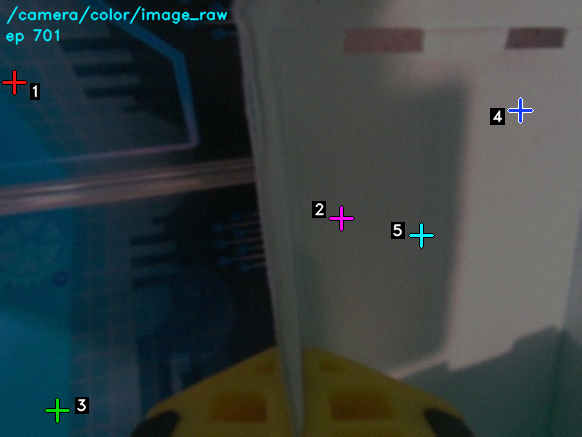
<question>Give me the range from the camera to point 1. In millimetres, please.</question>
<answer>555 mm</answer>
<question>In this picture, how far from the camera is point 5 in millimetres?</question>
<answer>147 mm</answer>
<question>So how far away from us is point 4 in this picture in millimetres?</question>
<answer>145 mm</answer>
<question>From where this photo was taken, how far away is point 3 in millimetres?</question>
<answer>609 mm</answer>
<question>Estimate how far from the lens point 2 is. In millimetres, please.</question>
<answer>140 mm</answer>
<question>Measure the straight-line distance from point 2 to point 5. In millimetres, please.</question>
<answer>33 mm</answer>
